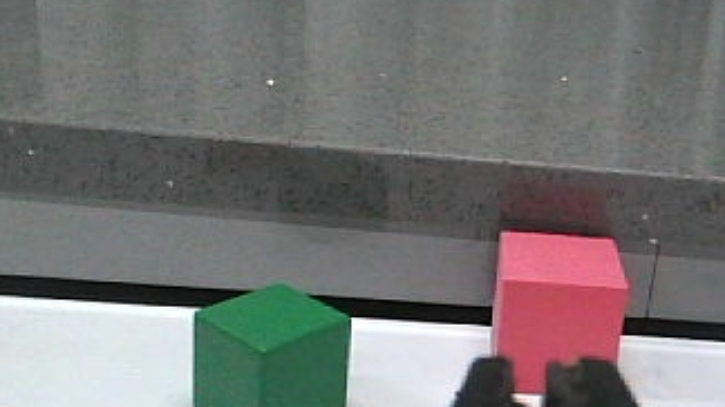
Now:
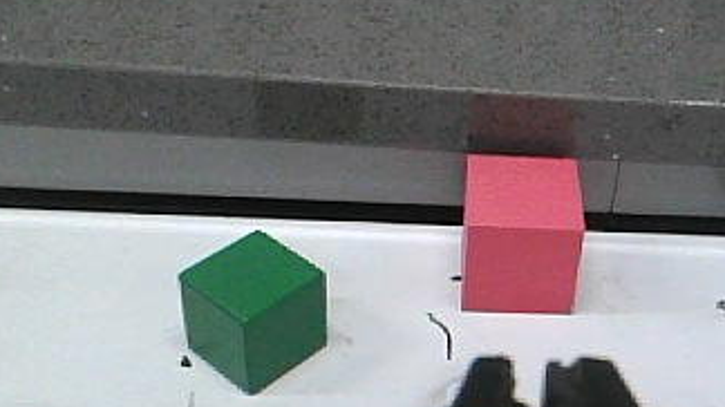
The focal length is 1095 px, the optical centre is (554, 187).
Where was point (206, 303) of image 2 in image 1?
[221, 338]
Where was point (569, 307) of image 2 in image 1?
hidden
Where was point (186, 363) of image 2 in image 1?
out of view
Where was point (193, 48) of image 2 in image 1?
[226, 122]
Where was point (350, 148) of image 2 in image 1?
[378, 230]
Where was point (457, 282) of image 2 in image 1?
hidden
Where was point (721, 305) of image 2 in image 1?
out of view
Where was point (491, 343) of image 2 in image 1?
out of view
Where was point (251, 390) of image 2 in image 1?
out of view
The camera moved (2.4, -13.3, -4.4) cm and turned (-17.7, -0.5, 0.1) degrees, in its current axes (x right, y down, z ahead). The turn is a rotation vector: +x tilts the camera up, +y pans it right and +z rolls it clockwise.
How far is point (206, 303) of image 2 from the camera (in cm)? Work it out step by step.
Match in image 1: (221, 338)
Lens distortion: small
With the camera's turn undone = (221, 338) rotated by (17.7, 0.5, -0.1) degrees = (230, -2)
Parallax in y = -2 − 303 = -305 px
Pixels from centre = -2 − 187 = -189 px
Depth = (focal length × move down − pixels from centre × move ahead) ÷ parallax = (1095 × (-13.3) − (-189) × (-4.4)) ÷ (-305) = (-14563.5 − 831.6) ÷ (-305) = -15395.1 ÷ (-305) = 50.5 cm
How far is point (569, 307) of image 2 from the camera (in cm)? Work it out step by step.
Match in image 1: hidden, so can't triangulate
Estimated depth ≈ 58.2 cm
